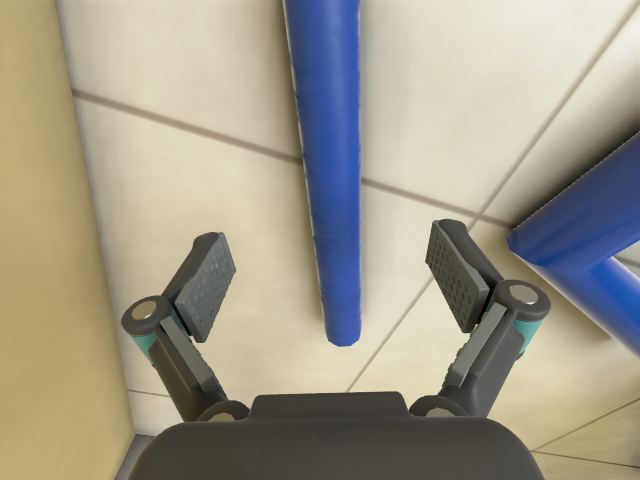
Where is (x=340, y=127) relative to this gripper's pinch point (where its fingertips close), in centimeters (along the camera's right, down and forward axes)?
(0.6, -5.9, 0.2)

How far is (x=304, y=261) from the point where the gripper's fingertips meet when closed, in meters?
0.10

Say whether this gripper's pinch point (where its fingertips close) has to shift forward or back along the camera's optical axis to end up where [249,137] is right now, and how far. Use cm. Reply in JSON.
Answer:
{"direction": "forward", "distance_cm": 3.6}

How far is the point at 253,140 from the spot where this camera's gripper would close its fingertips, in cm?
8.8

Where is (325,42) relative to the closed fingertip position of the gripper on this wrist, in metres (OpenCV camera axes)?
(-0.001, -0.087, -0.018)

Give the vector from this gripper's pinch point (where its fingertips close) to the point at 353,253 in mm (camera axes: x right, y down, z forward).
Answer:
(19, 6, 52)

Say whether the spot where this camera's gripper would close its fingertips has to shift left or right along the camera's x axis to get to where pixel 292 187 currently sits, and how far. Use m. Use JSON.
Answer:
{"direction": "left", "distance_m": 0.023}

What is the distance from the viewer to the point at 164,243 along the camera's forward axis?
0.726 ft

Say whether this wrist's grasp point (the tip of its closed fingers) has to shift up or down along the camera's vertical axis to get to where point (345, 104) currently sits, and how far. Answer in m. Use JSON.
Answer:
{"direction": "up", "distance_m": 0.068}

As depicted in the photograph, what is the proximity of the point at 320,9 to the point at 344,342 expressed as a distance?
224 millimetres

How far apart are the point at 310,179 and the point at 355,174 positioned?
0.085 feet

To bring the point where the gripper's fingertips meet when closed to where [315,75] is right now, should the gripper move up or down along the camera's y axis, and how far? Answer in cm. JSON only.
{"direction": "up", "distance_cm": 7.7}

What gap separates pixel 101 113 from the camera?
166mm

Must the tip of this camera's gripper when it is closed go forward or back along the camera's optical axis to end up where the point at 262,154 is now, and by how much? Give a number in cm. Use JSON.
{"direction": "forward", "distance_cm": 4.3}

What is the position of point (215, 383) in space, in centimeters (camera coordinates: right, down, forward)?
(-2.9, 3.9, 7.6)

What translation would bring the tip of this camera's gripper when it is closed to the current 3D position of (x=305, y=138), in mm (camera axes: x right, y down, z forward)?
(-11, -56, 10)

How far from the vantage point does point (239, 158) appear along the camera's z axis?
181mm

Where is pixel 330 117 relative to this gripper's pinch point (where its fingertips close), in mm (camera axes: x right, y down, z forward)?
(1, -62, -1)

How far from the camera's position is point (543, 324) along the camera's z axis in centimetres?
27.3
